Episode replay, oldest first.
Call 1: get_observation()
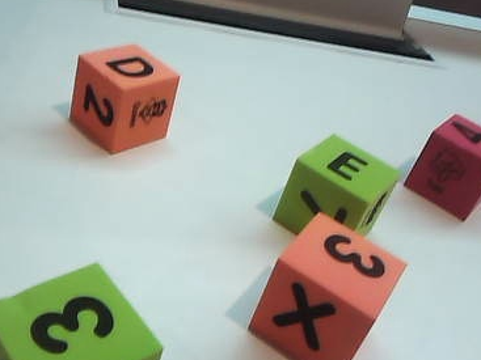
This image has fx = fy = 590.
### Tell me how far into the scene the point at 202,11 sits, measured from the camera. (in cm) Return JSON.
{"value_cm": 65.9}

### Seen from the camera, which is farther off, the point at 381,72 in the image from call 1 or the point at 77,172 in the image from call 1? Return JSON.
{"value": "point at 381,72 in the image from call 1"}

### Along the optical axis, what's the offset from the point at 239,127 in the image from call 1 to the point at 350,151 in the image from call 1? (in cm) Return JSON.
{"value_cm": -8.7}

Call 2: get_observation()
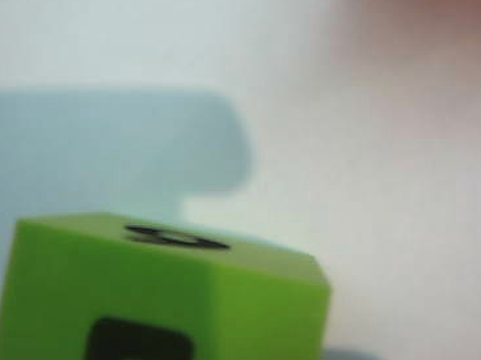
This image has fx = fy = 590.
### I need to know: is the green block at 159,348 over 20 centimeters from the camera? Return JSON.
{"value": false}

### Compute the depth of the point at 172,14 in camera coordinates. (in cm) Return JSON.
{"value_cm": 14.2}

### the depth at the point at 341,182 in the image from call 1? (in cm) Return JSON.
{"value_cm": 35.6}

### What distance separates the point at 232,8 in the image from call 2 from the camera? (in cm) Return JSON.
{"value_cm": 14.1}

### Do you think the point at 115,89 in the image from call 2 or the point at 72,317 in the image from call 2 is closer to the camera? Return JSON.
{"value": "point at 72,317 in the image from call 2"}

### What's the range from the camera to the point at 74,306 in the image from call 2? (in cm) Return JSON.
{"value_cm": 8.9}

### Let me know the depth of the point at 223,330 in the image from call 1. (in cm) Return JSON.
{"value_cm": 30.7}

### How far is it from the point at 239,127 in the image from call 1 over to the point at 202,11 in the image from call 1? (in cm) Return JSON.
{"value_cm": 23.9}

